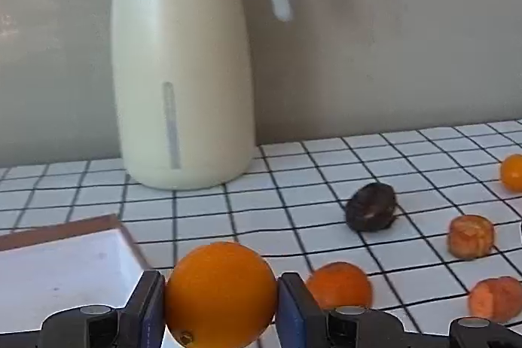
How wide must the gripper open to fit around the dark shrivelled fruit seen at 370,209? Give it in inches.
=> 1.5 inches
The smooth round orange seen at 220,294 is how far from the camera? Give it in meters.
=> 0.137 meters
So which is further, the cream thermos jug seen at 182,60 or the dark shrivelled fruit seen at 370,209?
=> the cream thermos jug
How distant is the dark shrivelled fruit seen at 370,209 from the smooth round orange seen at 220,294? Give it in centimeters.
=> 29.9 centimeters
